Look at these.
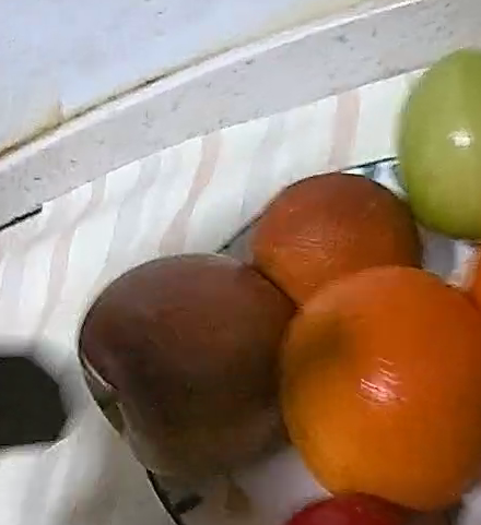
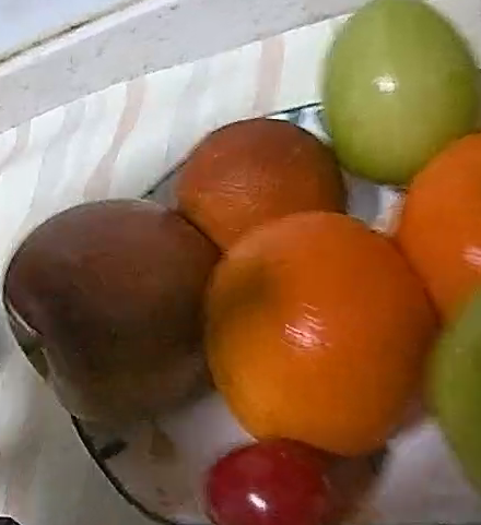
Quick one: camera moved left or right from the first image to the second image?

right

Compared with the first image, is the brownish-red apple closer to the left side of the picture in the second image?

yes

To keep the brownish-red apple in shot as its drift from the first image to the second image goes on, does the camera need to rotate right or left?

left

